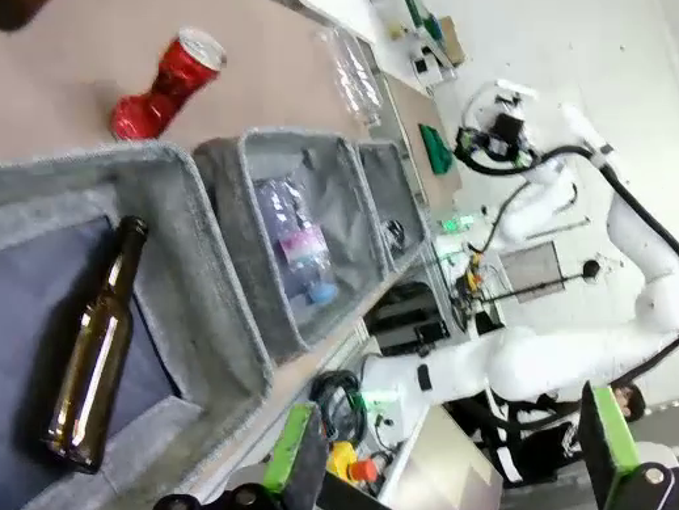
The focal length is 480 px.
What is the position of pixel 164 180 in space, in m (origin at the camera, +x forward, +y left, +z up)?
(0.362, 0.141, 0.061)

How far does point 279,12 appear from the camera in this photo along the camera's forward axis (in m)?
0.829

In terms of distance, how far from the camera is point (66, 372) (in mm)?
264

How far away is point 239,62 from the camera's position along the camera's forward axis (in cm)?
65.0

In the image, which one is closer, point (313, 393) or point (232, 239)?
point (232, 239)

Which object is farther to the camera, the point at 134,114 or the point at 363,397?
the point at 363,397

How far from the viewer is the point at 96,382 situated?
0.270m

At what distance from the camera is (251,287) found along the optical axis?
1.438 ft

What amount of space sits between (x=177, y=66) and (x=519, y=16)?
325.8 centimetres

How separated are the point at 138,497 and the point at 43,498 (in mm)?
67

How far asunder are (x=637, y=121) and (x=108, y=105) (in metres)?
3.344

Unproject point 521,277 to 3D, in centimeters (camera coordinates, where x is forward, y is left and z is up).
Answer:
(268.4, -107.8, -12.6)

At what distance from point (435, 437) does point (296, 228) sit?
0.772m

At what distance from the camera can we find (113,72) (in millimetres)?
417

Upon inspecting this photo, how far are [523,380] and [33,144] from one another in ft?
2.684

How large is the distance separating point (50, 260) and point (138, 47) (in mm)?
274

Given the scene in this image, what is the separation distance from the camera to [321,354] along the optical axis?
0.646 meters

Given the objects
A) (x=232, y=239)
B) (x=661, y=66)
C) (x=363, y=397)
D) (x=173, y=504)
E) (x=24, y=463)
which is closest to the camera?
(x=173, y=504)

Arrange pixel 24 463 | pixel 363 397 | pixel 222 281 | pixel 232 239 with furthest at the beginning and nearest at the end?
pixel 363 397
pixel 232 239
pixel 222 281
pixel 24 463

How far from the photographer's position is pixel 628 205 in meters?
0.757

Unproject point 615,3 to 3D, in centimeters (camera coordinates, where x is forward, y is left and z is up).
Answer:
(260.8, -189.4, 180.7)

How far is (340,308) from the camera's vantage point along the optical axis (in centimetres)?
59.0

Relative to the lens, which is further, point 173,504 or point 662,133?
point 662,133
